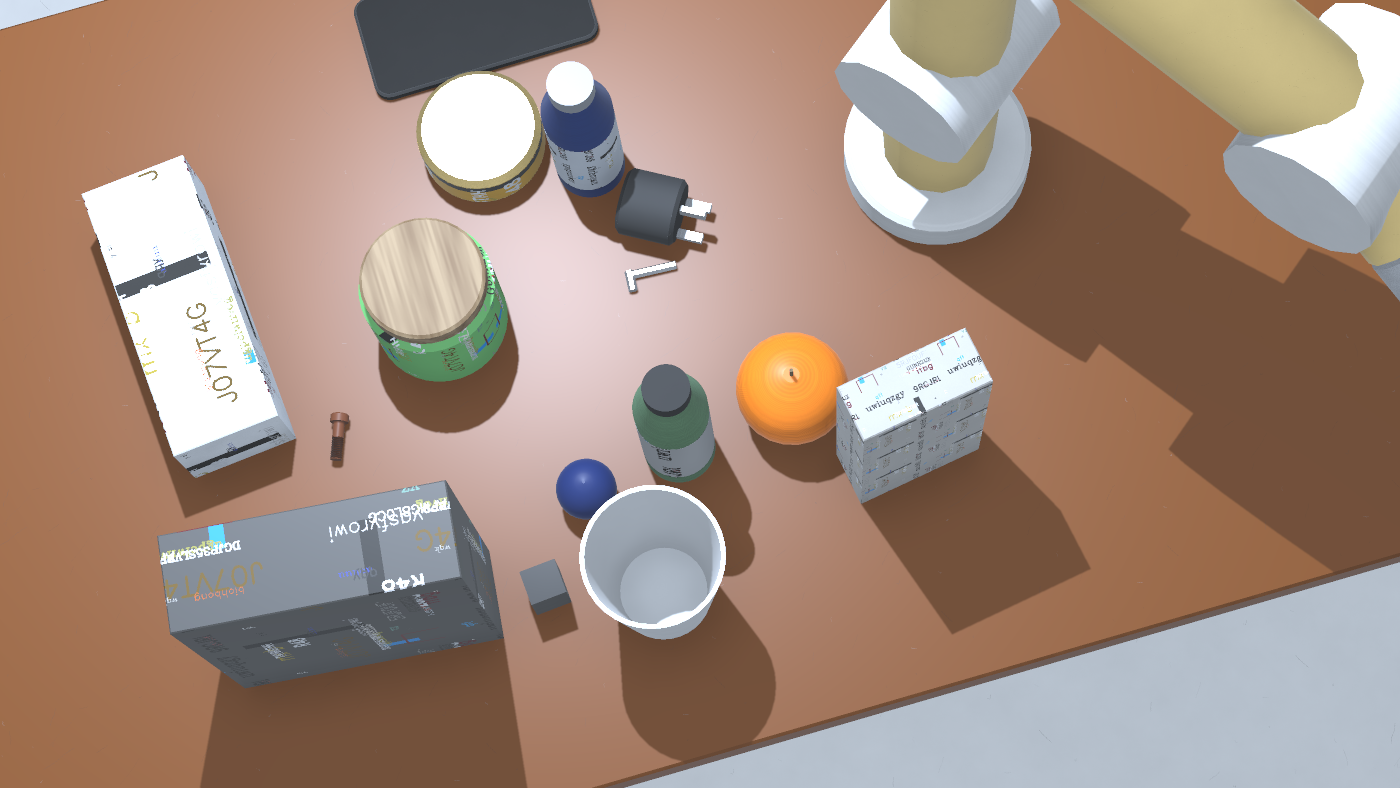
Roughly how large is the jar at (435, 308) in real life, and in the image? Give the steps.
Actual size ≈ 11.4 cm
Endpoints: (400, 223), (463, 376)
Size in pixels = √((463 − 400)² + (376 − 223)²) = 165 px
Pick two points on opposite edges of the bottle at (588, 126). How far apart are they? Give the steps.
Actual size ≈ 4.5 cm
Endpoints: (547, 137), (615, 120)
Size in pixels = √((615 − 547)² + (137 − 120)²) = 70 px
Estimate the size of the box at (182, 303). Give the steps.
Actual size ≈ 20.3 cm
Endpoints: (135, 174), (239, 460)
Size in pixels = √((239 − 135)² + (460 − 174)²) = 304 px
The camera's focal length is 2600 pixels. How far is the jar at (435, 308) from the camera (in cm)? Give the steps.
Distance = focal length × actual size ÷ size in pixels = 2600 × 11.4 ÷ 165 = 179.6 cm
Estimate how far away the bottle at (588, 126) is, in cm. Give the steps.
Distance = focal length × actual size ÷ size in pixels = 2600 × 4.5 ÷ 70 = 167.1 cm
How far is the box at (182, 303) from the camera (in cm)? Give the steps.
Distance = focal length × actual size ÷ size in pixels = 2600 × 20.3 ÷ 304 = 173.6 cm
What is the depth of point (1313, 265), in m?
1.735
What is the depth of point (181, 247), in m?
1.713
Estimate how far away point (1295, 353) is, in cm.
171.9
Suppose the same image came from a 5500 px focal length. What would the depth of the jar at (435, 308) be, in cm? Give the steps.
Distance = focal length × actual size ÷ size in pixels = 5500 × 11.4 ÷ 165 = 380.0 cm
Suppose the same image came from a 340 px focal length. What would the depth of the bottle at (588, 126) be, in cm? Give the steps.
Distance = focal length × actual size ÷ size in pixels = 340 × 4.5 ÷ 70 = 21.9 cm
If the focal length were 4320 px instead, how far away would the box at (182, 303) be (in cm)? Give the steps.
Distance = focal length × actual size ÷ size in pixels = 4320 × 20.3 ÷ 304 = 288.5 cm
